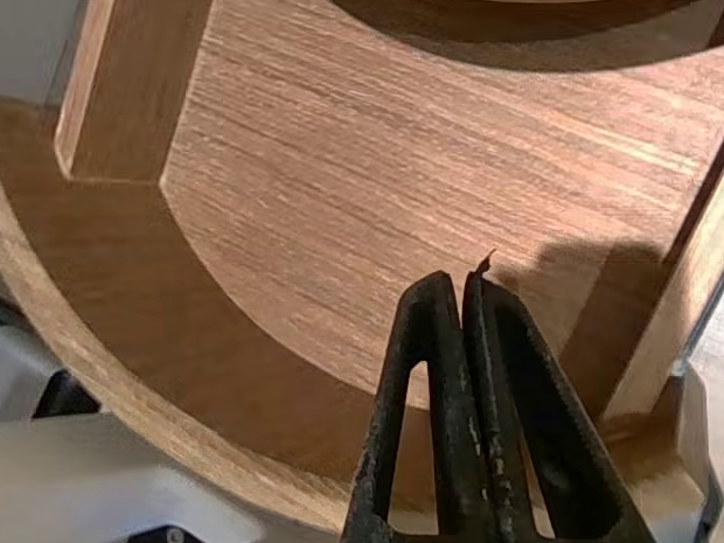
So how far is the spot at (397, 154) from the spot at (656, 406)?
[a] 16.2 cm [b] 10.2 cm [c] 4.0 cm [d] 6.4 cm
a
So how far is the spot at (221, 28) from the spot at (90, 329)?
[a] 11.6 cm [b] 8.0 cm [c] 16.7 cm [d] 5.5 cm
c
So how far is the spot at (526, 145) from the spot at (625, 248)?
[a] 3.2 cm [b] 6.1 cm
b
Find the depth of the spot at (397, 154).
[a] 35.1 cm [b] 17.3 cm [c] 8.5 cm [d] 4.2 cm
a
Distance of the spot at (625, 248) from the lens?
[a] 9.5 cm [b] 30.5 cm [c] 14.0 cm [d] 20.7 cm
b
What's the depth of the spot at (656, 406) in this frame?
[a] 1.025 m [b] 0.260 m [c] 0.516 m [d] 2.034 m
b
